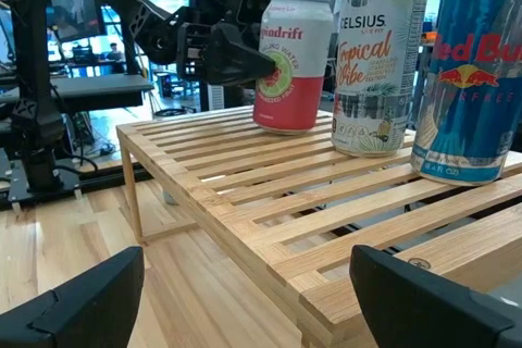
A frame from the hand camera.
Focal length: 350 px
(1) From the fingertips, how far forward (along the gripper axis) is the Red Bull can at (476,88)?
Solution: About 10.9 centimeters along the axis.
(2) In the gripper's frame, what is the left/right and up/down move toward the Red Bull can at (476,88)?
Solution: The gripper should go 13.6 centimeters to the right and 4.5 centimeters up.
